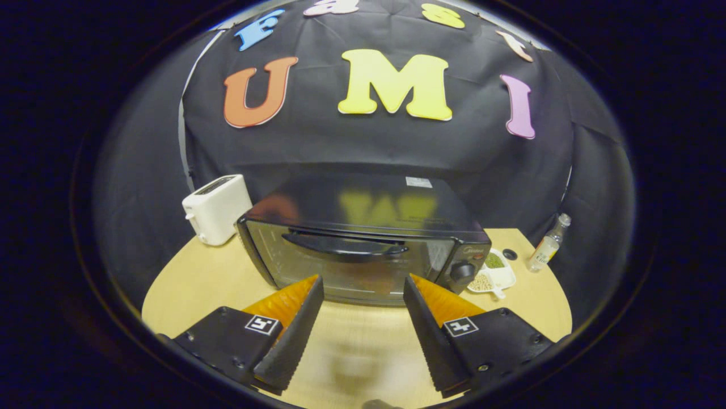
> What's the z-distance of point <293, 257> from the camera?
Roughly 9 in
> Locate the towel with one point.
No towel in view, so I can't say.
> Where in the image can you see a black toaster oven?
<363, 238>
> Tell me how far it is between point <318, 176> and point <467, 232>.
Roughly 12 in
